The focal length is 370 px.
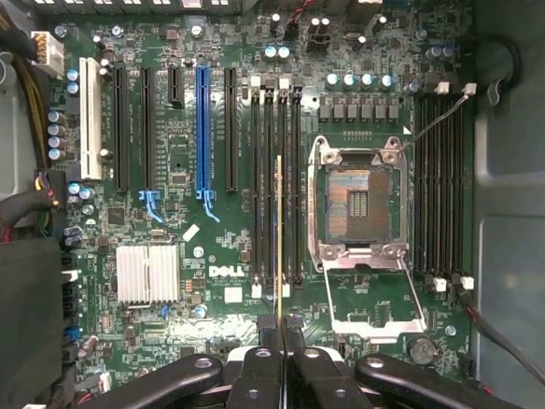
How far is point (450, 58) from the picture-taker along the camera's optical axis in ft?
0.94

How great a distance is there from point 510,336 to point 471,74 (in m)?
0.20

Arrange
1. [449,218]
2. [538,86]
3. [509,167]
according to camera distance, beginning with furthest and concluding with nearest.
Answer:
[449,218]
[509,167]
[538,86]

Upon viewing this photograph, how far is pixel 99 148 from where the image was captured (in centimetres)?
26.7

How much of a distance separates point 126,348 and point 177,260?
0.08m

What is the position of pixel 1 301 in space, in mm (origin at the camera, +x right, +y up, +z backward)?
(-143, -51, -187)

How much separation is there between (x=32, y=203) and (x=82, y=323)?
0.11m

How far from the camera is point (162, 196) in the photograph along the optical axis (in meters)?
0.28

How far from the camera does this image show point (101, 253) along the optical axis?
272mm

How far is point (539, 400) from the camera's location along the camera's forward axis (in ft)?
0.74

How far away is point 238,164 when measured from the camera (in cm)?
27.7

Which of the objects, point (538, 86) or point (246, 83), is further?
point (246, 83)

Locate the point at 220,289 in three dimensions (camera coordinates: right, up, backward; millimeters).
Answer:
(-39, -65, -278)

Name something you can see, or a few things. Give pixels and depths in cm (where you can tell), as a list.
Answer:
- silver heatsink (147, 272): 26.8 cm
- empty CPU socket (356, 204): 28.1 cm
- gpu (279, 236)

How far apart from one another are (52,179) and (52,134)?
1.43 inches

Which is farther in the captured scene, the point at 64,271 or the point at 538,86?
the point at 64,271

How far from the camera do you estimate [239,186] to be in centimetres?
27.8

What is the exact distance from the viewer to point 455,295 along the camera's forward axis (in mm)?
288
